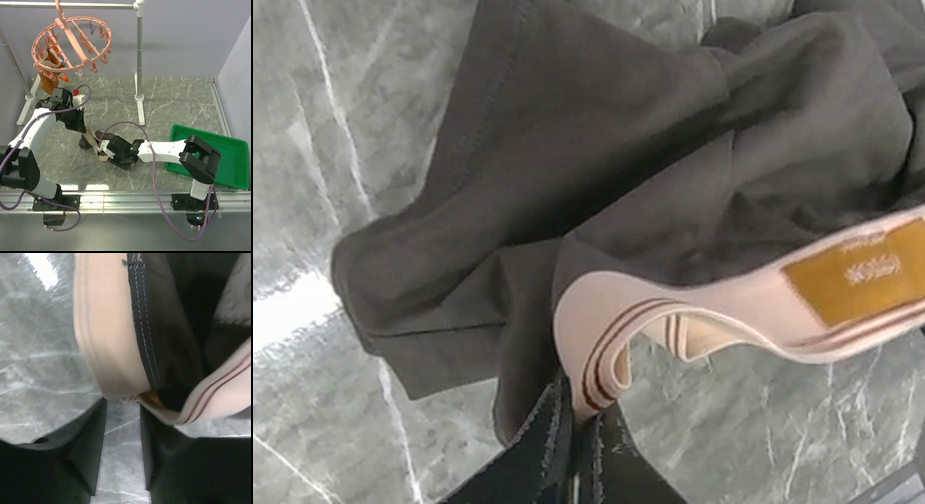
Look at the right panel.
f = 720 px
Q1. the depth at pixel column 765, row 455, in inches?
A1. 13.4 inches.

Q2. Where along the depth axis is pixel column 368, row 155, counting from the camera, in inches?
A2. 9.4 inches.

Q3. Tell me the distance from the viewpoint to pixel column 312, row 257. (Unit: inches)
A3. 9.6 inches.

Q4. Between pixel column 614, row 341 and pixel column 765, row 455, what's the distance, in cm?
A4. 22.9 centimetres.

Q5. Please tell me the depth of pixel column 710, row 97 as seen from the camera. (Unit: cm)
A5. 23.8 centimetres.

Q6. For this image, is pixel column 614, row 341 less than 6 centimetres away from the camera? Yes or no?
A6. No.

